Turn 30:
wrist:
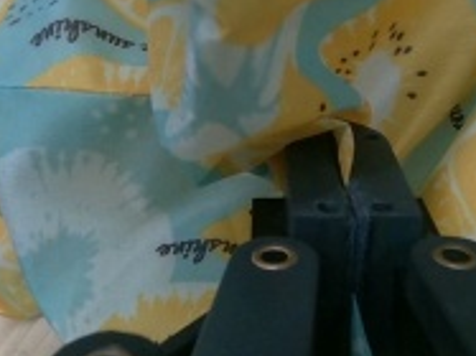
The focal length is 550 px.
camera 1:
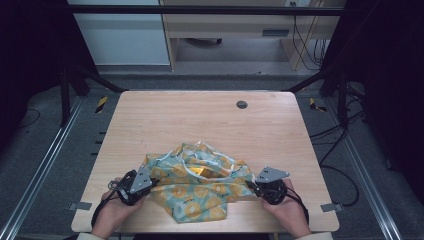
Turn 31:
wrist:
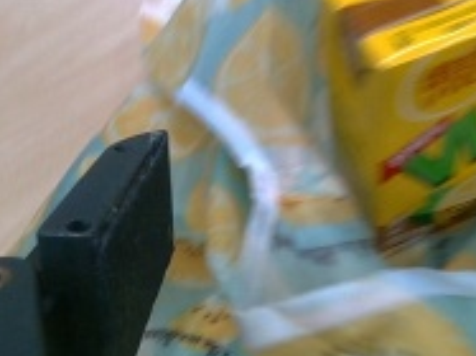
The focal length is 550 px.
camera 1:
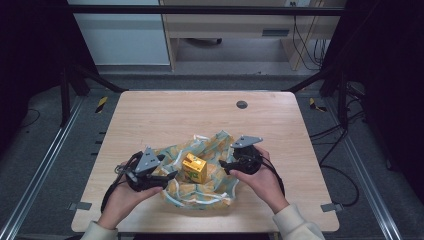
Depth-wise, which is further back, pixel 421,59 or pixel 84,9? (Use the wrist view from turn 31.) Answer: Pixel 84,9
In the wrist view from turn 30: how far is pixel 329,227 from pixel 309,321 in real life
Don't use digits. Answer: Two centimetres
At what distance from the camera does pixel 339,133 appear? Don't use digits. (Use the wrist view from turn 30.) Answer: Eleven centimetres
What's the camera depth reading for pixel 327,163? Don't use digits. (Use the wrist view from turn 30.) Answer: Nine centimetres
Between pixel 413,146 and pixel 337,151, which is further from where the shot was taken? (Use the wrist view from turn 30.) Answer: Pixel 413,146
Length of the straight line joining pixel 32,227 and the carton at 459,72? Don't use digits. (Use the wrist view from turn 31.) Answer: Nineteen centimetres
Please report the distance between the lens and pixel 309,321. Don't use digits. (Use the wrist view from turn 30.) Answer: Six centimetres
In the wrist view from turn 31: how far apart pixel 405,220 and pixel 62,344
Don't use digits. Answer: Fifteen centimetres
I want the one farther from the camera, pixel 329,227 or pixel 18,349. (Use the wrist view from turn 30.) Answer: Pixel 18,349
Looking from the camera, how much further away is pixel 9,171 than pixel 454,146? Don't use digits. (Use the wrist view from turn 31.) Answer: Ten centimetres
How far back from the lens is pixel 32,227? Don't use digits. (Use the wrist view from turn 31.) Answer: Twenty-five centimetres
